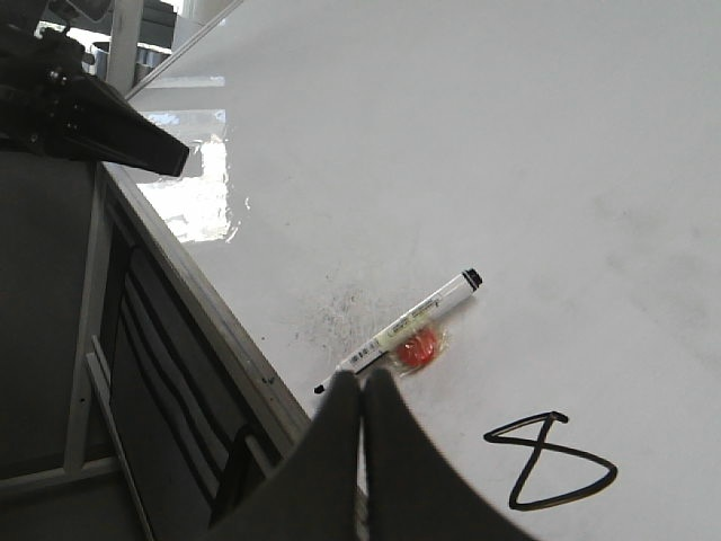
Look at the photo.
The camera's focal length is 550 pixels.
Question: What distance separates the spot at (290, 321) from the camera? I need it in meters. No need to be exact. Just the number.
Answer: 0.45

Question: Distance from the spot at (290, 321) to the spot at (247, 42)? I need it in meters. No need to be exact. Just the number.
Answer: 0.50

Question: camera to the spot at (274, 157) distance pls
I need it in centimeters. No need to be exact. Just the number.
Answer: 60

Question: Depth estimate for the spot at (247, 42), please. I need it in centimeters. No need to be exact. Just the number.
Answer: 79

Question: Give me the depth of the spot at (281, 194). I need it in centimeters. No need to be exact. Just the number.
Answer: 56

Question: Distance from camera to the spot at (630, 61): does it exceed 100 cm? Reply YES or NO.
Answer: NO

